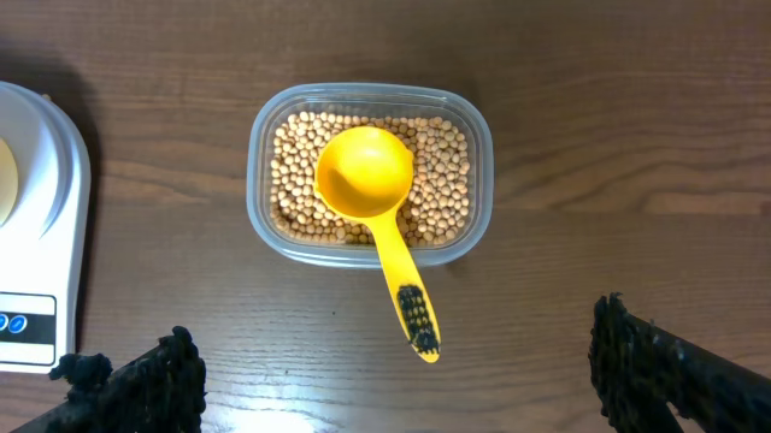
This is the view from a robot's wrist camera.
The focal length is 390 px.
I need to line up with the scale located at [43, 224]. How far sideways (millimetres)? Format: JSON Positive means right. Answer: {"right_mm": -252}
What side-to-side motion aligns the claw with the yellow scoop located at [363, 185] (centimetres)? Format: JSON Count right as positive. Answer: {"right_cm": -1.4}
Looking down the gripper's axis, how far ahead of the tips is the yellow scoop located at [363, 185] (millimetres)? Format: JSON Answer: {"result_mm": 181}
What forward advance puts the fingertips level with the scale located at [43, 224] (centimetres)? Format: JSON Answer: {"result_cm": 18.5}
